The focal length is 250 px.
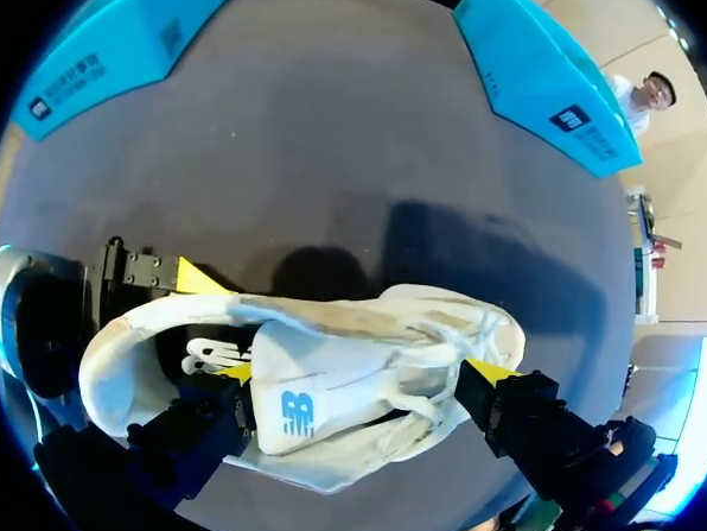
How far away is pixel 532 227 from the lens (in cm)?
24.3

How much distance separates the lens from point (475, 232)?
0.221m

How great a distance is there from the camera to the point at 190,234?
16.6cm

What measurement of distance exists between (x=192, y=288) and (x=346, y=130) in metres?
0.176

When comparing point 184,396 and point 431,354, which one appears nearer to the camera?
point 184,396

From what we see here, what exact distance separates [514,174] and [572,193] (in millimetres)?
167

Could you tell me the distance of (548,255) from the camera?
24.8 centimetres

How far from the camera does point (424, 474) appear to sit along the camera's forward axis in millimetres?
190

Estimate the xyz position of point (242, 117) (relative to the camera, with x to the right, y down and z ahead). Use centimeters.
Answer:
(-10.1, -13.3, 18.0)

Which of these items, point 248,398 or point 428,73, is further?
point 428,73

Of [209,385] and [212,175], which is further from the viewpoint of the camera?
[212,175]

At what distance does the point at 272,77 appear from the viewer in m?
0.188

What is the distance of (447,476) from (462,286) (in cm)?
22.5

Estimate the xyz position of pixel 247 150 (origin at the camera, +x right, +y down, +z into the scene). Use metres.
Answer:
(-0.090, -0.096, 0.180)

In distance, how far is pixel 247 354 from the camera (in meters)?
0.133

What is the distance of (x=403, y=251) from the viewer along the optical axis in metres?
0.203

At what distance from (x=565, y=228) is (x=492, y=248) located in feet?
0.571
